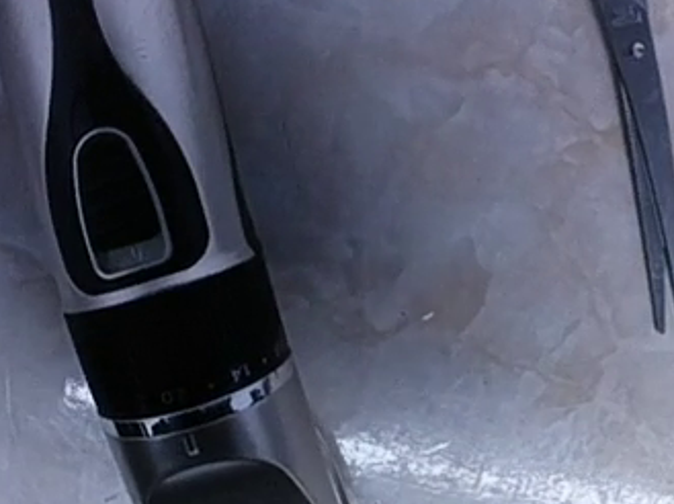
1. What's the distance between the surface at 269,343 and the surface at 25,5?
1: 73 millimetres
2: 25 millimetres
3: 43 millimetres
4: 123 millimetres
1
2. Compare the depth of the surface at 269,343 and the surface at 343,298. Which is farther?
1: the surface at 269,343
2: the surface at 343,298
2
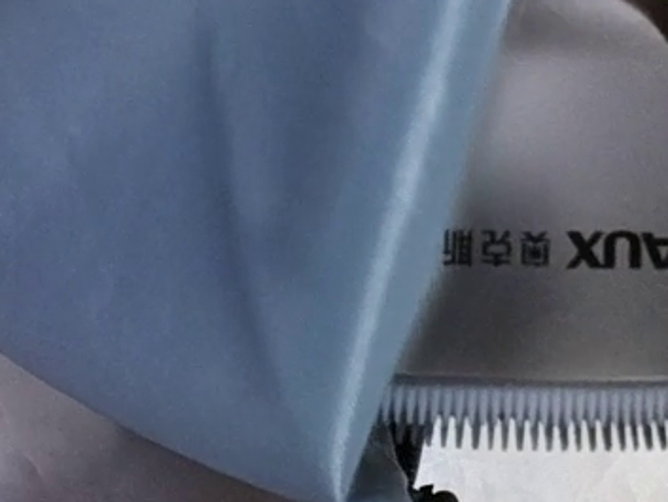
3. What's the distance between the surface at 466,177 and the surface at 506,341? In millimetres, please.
18 millimetres
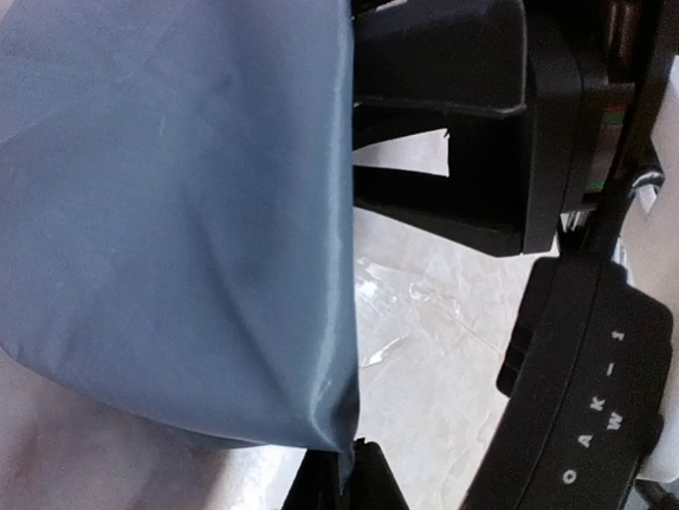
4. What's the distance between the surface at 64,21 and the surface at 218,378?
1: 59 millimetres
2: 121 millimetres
2
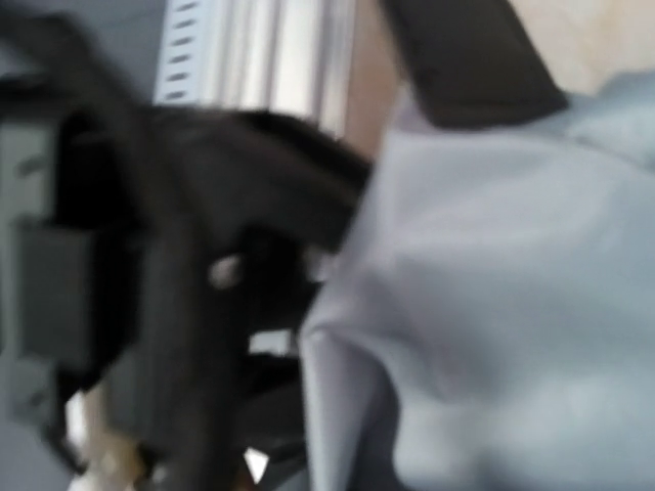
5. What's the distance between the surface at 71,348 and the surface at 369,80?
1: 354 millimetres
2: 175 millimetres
2
